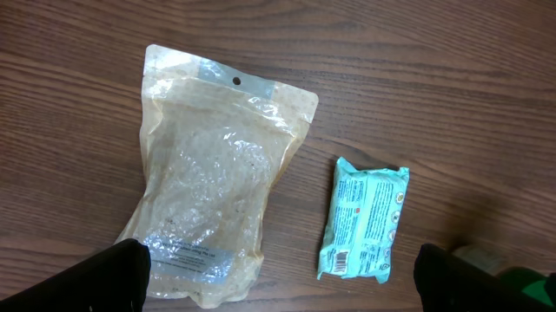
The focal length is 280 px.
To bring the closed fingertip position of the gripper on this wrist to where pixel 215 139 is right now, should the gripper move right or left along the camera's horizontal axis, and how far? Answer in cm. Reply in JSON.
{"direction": "left", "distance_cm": 5.4}

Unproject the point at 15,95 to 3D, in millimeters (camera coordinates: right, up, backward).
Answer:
(-239, 55, -254)

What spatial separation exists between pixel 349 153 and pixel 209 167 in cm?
14.6

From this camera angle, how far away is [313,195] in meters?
0.30

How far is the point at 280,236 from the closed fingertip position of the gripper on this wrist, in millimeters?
208

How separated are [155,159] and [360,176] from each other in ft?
0.61

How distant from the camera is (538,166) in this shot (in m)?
0.33

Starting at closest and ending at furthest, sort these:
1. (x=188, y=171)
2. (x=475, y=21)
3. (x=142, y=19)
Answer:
(x=188, y=171)
(x=142, y=19)
(x=475, y=21)

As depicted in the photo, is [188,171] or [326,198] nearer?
[188,171]

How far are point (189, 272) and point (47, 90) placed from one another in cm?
21.2

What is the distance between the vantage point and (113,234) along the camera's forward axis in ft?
0.90

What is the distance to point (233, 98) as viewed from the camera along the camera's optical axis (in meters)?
0.25

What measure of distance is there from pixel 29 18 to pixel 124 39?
0.266ft

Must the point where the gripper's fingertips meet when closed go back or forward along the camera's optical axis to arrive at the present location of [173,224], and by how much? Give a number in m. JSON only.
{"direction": "forward", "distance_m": 0.150}

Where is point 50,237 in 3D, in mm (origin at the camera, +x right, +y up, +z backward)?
(-218, -77, -267)

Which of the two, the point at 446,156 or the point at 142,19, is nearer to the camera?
the point at 142,19

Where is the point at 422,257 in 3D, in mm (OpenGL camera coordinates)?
(47, -33, -91)

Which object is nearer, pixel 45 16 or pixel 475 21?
pixel 45 16

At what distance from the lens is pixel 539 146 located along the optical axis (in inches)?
12.90

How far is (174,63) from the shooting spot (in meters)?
0.24

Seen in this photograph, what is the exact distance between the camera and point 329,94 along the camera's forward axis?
291 mm

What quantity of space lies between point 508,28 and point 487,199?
194 mm

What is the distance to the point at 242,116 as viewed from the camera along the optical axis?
0.835 feet

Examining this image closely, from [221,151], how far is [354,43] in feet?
0.58

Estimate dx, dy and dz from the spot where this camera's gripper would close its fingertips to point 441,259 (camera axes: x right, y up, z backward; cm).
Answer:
(4.9, 0.4, 1.4)

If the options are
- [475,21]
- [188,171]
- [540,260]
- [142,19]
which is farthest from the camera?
[540,260]

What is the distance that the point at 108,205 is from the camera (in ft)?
0.89
